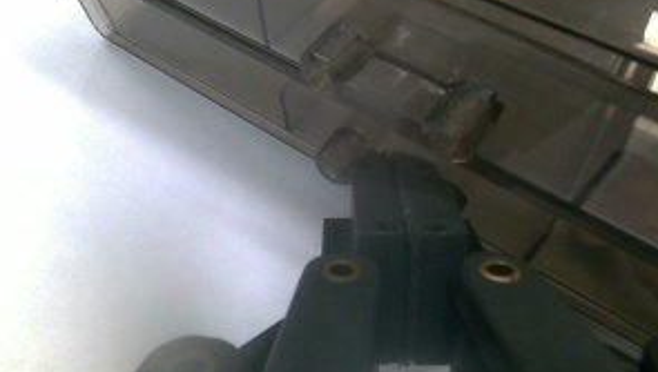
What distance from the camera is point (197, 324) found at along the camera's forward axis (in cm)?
11.8

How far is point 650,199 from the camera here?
75 mm

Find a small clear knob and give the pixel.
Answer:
[344, 154]

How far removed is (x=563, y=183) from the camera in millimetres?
84

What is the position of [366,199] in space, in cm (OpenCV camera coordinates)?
(0.7, 0.2, 8.6)

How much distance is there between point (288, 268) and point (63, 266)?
0.191 ft

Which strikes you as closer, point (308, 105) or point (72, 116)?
point (308, 105)

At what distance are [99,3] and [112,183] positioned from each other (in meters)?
0.054

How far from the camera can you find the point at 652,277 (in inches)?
2.90

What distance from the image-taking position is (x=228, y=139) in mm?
143

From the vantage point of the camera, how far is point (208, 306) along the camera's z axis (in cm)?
12.0

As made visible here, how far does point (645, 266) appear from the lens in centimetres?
7.3

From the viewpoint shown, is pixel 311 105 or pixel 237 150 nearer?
pixel 311 105

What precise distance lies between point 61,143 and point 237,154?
5.4 cm

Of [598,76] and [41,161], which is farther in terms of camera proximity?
[41,161]

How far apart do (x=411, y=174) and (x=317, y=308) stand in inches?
1.47

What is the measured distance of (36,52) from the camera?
165 mm

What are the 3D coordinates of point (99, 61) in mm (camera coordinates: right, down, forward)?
(-76, -42, 161)
